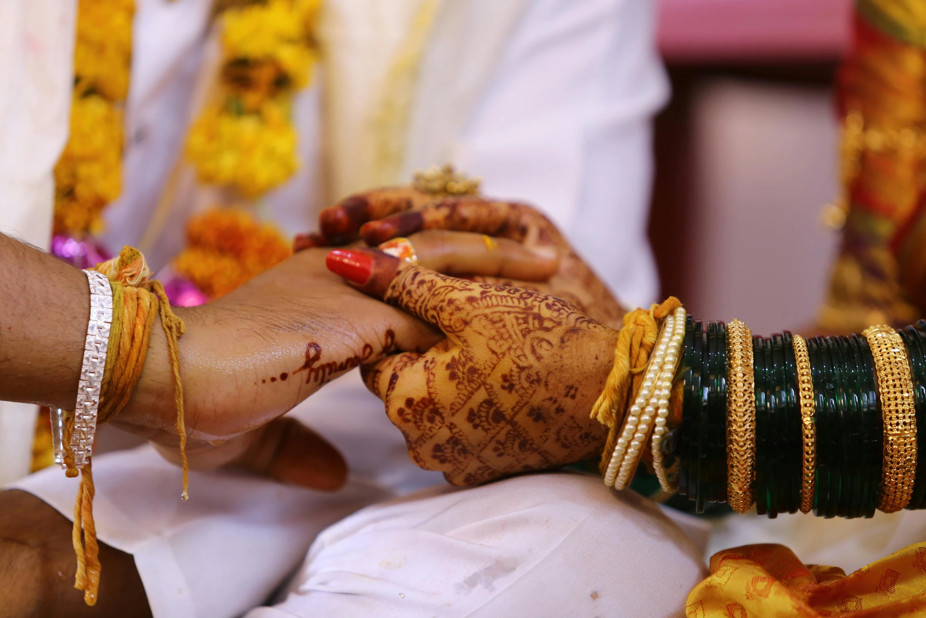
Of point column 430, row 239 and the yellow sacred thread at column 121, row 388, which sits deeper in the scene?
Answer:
point column 430, row 239
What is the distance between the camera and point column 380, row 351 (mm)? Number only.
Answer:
446
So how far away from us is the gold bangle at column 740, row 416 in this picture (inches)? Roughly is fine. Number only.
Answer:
16
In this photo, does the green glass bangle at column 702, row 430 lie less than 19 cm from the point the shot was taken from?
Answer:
No
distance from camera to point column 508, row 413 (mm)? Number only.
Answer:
428
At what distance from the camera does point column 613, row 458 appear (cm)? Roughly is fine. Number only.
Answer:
42
